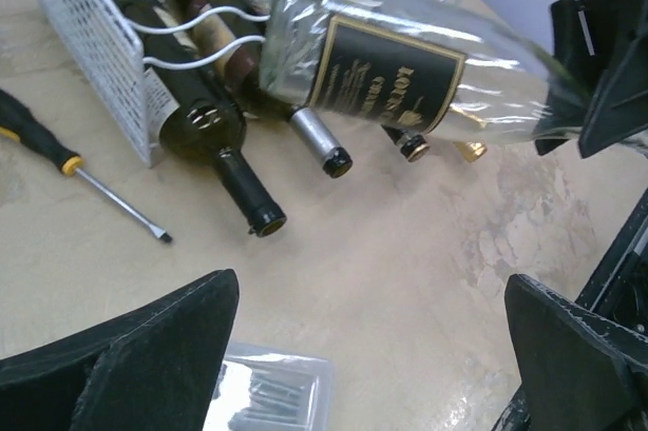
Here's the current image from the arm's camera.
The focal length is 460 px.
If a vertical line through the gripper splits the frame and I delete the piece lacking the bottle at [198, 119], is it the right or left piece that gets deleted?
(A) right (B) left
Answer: A
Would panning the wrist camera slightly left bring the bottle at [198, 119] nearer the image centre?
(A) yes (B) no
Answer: A
